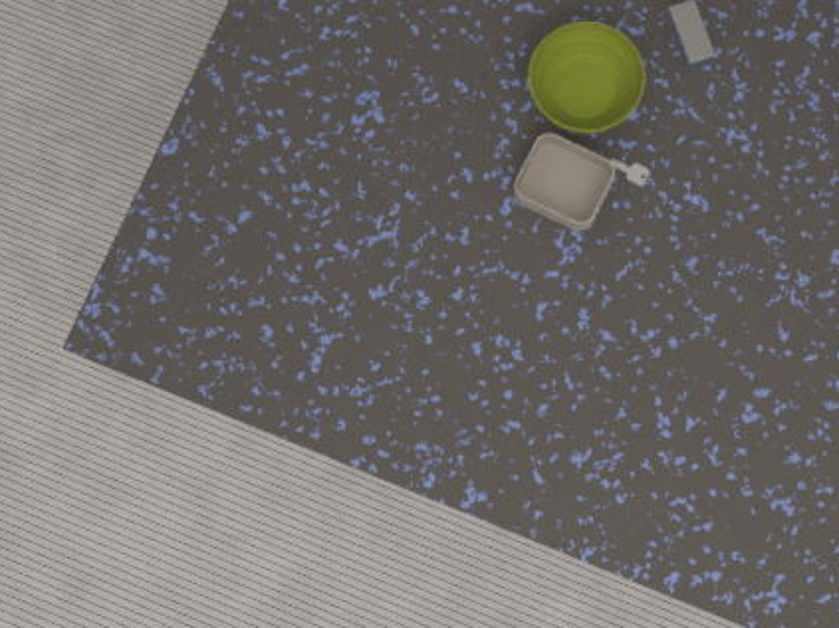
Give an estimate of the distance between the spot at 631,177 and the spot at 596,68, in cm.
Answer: 11.7 cm
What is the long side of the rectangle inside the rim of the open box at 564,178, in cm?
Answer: 7.9 cm
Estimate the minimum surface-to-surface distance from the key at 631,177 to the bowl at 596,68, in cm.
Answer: 3.2 cm
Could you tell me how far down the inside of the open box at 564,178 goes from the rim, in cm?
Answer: 2.2 cm
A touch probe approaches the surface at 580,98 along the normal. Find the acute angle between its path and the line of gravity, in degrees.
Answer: 0°
